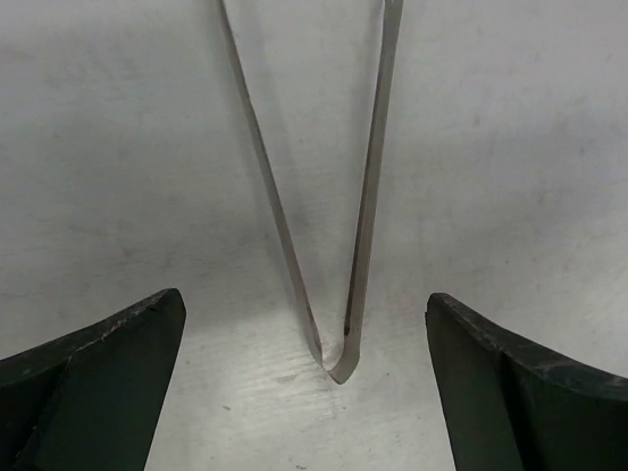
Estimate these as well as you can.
Operator: Depth of the point at (57, 117) from the viewer in cm? No need to be exact.
Robot: 24cm
Operator: How far apart are the point at (34, 468) and the point at (164, 144) in real space, point to point in cm? No need to be exact.
Robot: 20cm
Operator: How much distance separates the camera from the point at (134, 51) in cm? No need to be exact.
Robot: 25cm
Operator: How far away does the point at (625, 373) sit from the point where this was shot in cm? No need to be exact.
Robot: 30cm
Operator: Measure how far the point at (535, 192) and the point at (625, 373) are from each other. Give it in cm. No need to be exact.
Robot: 14cm
Operator: How far is the point at (270, 406) to the point at (57, 117) in cm? No need to be exact.
Robot: 20cm
